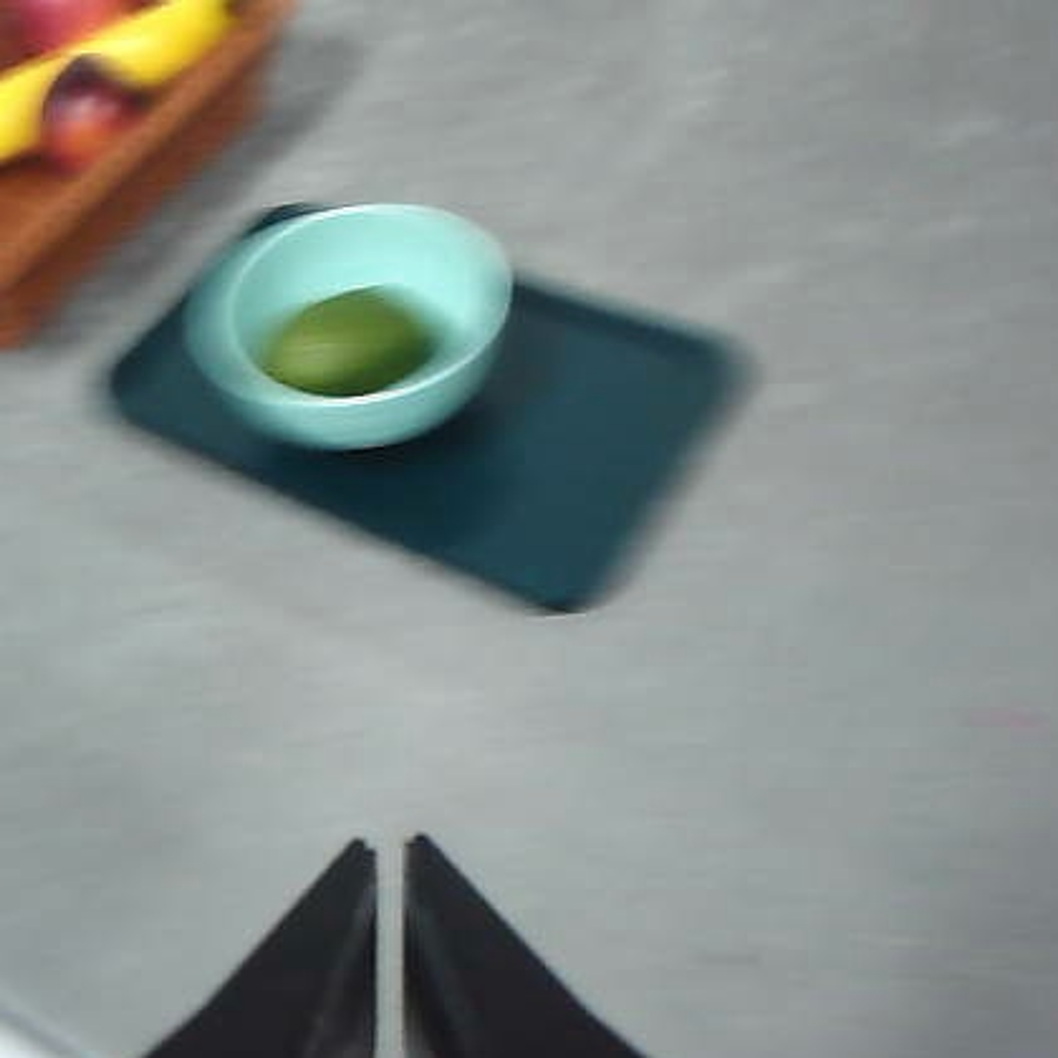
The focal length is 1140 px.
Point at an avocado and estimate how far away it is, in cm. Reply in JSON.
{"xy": [354, 342], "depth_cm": 47.0}
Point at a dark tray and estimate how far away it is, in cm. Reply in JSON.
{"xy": [541, 481], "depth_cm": 48.2}
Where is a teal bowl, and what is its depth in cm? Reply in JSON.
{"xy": [440, 263], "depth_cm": 50.1}
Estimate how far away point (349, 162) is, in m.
0.629
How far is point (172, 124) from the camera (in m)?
0.563
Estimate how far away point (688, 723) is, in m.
0.414
